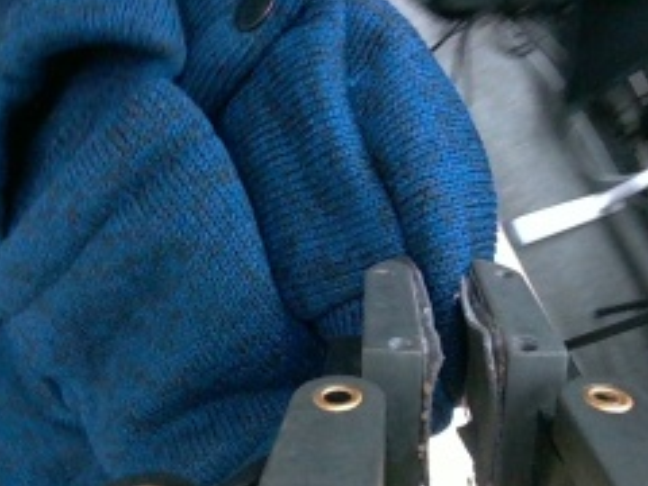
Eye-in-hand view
Which is farther from the spot the photo was taken from, the point at 525,325 or the point at 538,20?
the point at 538,20
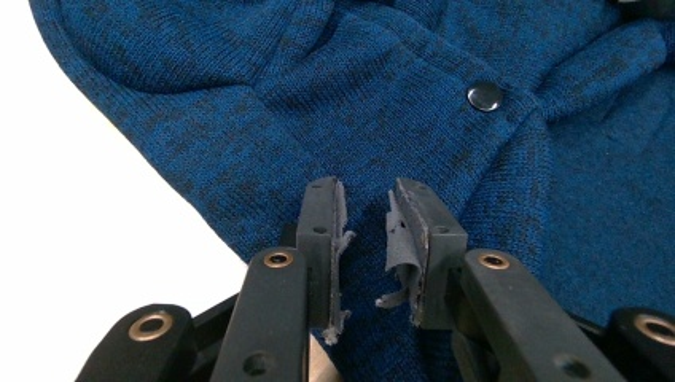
Which is farther from the spot the photo was taken from, the point at 132,223 or the point at 347,341?
the point at 132,223
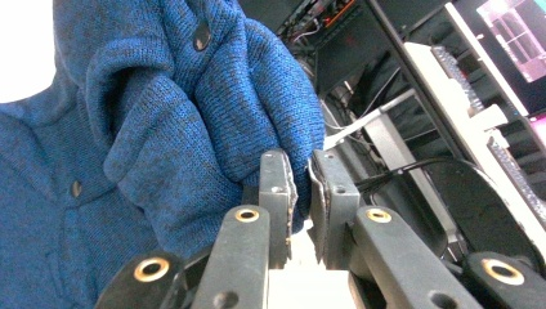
Which is farther from the spot the photo was taken from, the point at 179,65 or the point at 502,92?
the point at 502,92
